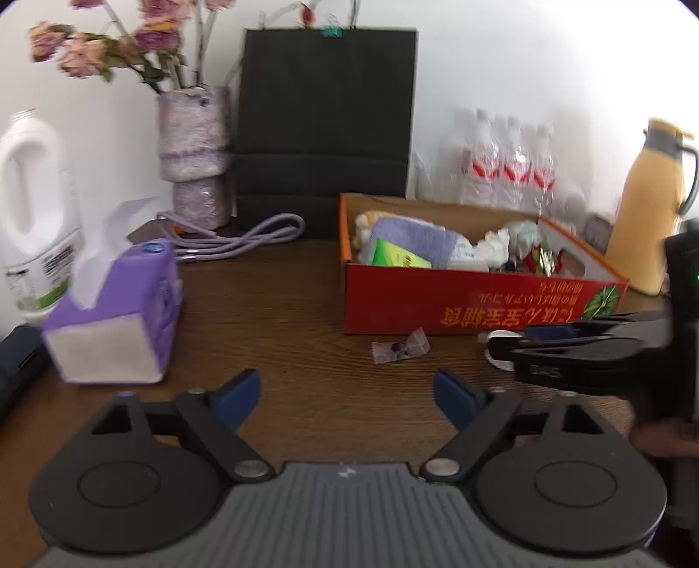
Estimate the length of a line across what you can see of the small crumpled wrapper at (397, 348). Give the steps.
Real size ≈ 4.8 cm
Edge pixels: (372, 356), (427, 340)
Size in the image = √((427 - 372)² + (356 - 340)²) = 57 px
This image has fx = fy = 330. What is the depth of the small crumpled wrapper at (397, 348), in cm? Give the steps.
Depth = focal length · real size / size in the image = 330 · 4.8 / 57 = 27.8 cm
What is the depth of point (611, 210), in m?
0.558
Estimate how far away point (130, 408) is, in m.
0.075
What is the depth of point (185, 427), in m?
0.076
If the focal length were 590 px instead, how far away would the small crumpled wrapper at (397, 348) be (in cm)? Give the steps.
Depth = focal length · real size / size in the image = 590 · 4.8 / 57 = 49.7 cm
